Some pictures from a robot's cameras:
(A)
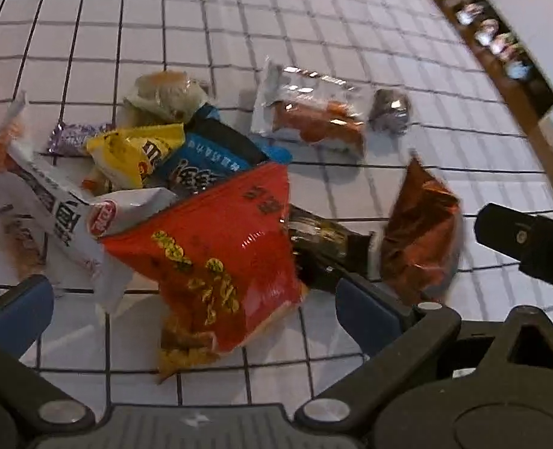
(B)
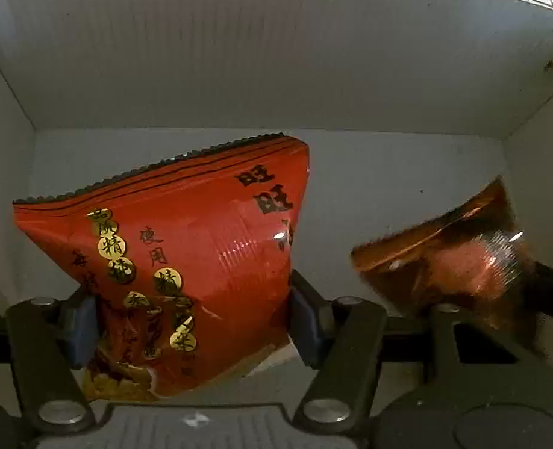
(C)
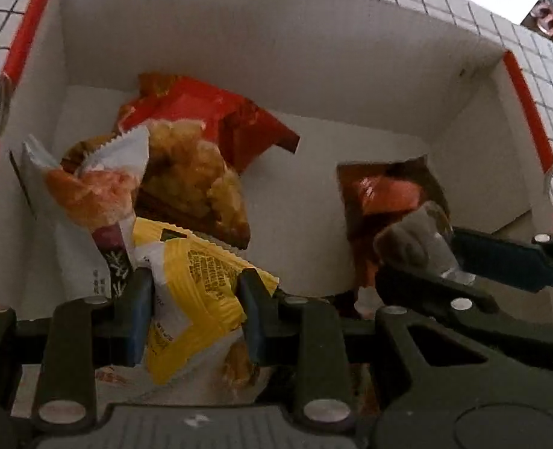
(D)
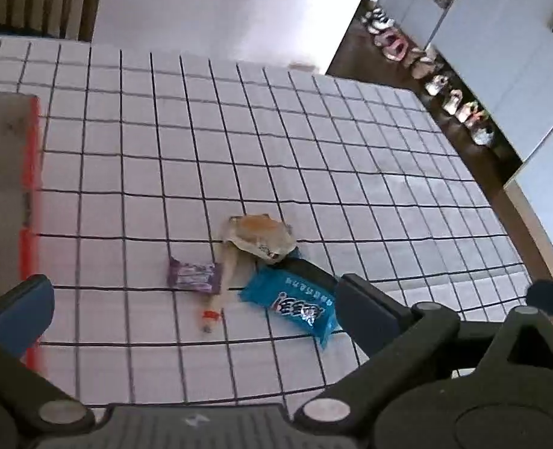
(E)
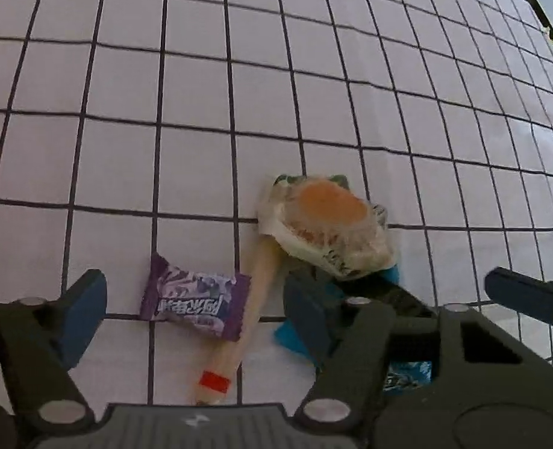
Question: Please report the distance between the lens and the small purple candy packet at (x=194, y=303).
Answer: About 174 mm.

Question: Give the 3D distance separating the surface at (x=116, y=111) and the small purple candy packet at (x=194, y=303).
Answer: About 98 mm.

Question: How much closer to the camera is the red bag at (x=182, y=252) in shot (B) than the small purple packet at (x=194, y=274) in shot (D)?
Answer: 230 mm.

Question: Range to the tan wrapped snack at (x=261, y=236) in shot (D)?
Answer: About 361 mm.

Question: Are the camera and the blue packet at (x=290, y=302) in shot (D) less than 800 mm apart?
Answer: Yes.

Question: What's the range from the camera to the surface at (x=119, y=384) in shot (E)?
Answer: About 163 mm.

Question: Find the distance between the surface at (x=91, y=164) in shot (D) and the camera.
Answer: About 375 mm.

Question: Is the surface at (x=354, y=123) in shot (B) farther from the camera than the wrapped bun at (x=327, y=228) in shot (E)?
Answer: Yes.

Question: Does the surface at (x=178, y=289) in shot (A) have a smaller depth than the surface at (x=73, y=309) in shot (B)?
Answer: No.

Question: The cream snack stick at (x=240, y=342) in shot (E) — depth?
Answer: About 179 mm.

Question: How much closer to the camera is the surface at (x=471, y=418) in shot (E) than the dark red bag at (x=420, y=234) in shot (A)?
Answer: 196 mm.

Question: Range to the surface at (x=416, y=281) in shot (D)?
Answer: About 442 mm.

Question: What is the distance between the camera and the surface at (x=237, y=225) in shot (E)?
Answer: About 204 mm.

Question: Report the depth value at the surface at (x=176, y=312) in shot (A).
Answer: About 197 mm.

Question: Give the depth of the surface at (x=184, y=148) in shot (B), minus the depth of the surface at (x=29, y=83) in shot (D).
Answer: -196 mm.

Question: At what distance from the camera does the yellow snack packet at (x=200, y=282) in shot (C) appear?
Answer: About 132 mm.

